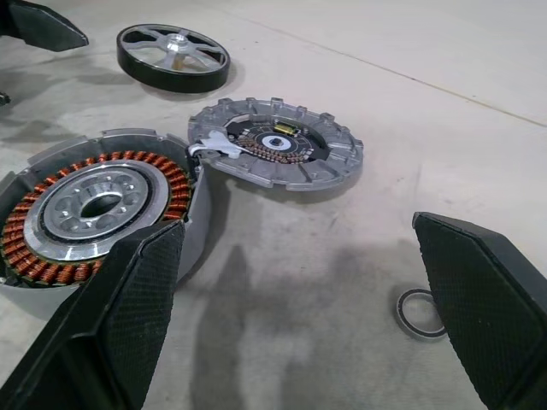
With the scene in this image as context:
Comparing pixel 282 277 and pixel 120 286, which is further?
pixel 282 277

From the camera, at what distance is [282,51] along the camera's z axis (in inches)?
11.76

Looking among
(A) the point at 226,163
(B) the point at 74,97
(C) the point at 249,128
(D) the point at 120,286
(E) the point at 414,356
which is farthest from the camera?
(B) the point at 74,97

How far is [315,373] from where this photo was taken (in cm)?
11.3

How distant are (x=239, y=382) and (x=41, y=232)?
97 mm

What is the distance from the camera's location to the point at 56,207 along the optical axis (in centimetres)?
14.2

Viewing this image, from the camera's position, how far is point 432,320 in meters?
0.125

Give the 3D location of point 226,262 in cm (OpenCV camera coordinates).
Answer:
(-1.8, 2.5, 14.4)

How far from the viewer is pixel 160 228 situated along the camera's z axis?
86 millimetres

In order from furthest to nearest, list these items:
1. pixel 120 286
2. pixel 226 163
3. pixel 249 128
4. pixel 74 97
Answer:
pixel 74 97
pixel 249 128
pixel 226 163
pixel 120 286

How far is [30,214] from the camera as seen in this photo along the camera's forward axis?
139 millimetres

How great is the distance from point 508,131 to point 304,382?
0.637 ft

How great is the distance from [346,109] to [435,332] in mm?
154

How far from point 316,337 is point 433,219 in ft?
0.196

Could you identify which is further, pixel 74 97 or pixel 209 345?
pixel 74 97

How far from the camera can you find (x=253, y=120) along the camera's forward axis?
0.655 feet

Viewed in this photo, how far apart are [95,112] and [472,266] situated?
244 millimetres

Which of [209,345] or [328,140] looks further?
[328,140]

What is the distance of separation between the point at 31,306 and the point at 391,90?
24.5cm

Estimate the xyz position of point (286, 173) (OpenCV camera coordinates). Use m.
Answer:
(0.008, -0.014, 0.152)

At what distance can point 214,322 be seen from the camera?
126 mm

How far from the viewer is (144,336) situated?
0.070 metres

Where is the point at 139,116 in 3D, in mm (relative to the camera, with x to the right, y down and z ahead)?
(-88, -60, 229)
